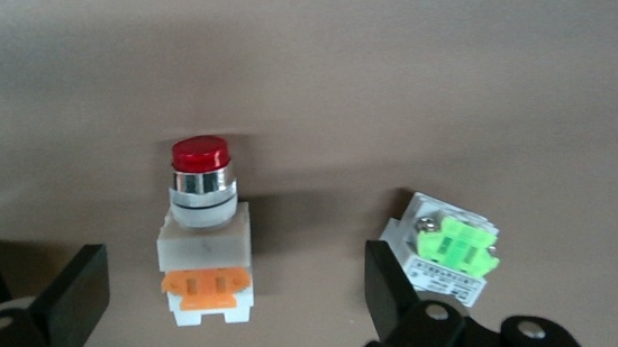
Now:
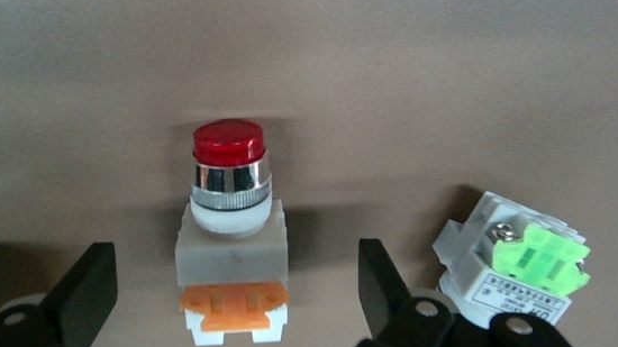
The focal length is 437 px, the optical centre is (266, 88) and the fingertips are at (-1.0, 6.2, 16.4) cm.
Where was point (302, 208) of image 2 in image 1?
[266, 208]
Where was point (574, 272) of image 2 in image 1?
[486, 256]
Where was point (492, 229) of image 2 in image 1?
[418, 222]
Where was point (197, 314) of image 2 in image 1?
[176, 296]
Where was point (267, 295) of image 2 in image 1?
[233, 279]
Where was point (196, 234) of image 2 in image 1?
[174, 228]
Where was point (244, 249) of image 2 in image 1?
[213, 240]
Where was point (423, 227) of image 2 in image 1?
[369, 224]
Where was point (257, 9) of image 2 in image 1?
[223, 46]
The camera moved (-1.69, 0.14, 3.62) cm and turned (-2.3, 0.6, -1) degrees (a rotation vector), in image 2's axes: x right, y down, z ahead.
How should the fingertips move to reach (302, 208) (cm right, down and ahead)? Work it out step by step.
Match in image 1: (266, 208)
Lens distortion: small
With the camera's turn undone = (266, 208) rotated by (2.3, -0.6, 1) degrees = (260, 189)
Disparity in x = 260 - 302 = -42 px
Pixels from centre = 260 - 266 = -6 px
Depth = (focal length · move right - pixels from centre · move ahead) / disparity = (437 · (-1.69) - (-6) · 3.62) / (-42) = (-738.53 - (-21.72)) / (-42) = -716.81 / (-42) = 17.1 cm
Right of the camera = (x - centre x) · depth / focal length = (302 - 266) · 17.1 / 437 = 1.4 cm
Down from the camera = (y - centre y) · depth / focal length = (208 - 88) · 17.1 / 437 = 4.7 cm
From the fingertips = (right, down, depth) - fingertips = (1.4, 4.7, 17.1) - (-1.0, 6.2, 16.4) = (2.4, -1.5, 0.7) cm
Between the fingers? maybe
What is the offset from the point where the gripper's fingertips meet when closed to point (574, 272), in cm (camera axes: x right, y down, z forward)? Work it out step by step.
Match in image 1: (486, 256)
Lens distortion: small
With the camera's turn undone = (486, 256) rotated by (2.3, -0.6, 1) degrees = (474, 239)
Disparity in x = 474 - 574 = -100 px
Pixels from centre = 474 - 266 = 208 px
Depth = (focal length · move right - pixels from centre · move ahead) / disparity = (437 · (-1.69) - 208 · 3.62) / (-100) = (-738.53 - 752.96) / (-100) = -1491.49 / (-100) = 14.9 cm
Right of the camera ≈ 10.6 cm
Down from the camera ≈ 6.4 cm
From the fingertips = (right, down, depth) - fingertips = (10.6, 6.4, 14.9) - (-1.0, 6.2, 16.4) = (11.6, 0.2, -1.5) cm
Between the fingers? no
